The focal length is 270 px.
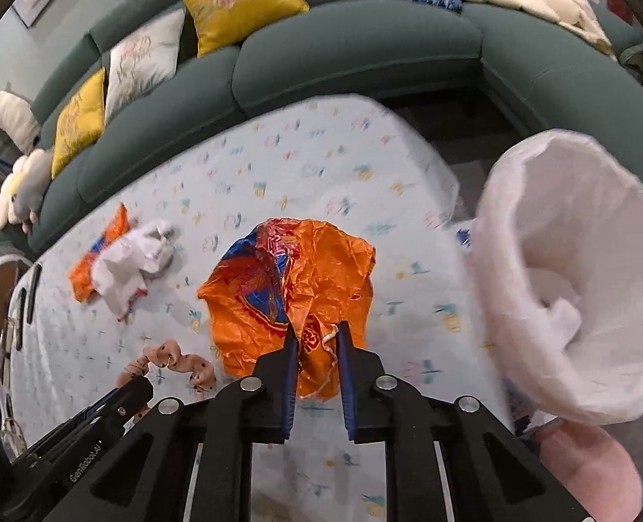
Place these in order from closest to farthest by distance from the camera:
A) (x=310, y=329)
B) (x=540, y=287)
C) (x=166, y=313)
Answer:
1. (x=310, y=329)
2. (x=166, y=313)
3. (x=540, y=287)

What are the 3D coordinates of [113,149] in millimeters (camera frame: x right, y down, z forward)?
(-672, -367, 629)

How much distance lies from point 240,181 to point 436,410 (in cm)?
26.0

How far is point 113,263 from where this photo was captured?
19.9 centimetres

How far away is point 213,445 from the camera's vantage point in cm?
5.0

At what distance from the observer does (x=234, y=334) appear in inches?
5.19

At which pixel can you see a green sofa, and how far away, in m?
(350, 54), 0.510 m

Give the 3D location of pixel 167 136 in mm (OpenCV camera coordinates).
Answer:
(-430, -351, 613)

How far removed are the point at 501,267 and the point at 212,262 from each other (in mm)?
223

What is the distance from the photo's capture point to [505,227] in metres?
0.14

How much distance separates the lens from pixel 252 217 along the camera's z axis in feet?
0.77

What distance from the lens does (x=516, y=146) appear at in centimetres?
16.0

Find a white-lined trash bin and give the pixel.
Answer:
[579,285]

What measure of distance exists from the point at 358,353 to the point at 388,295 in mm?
89

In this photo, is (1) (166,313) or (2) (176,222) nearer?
(1) (166,313)

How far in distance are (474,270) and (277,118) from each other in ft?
0.90

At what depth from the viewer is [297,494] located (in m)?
0.13

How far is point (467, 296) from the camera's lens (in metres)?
0.16

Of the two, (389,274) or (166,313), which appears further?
(166,313)

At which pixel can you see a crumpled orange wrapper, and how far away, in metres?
(300, 285), 0.111 metres
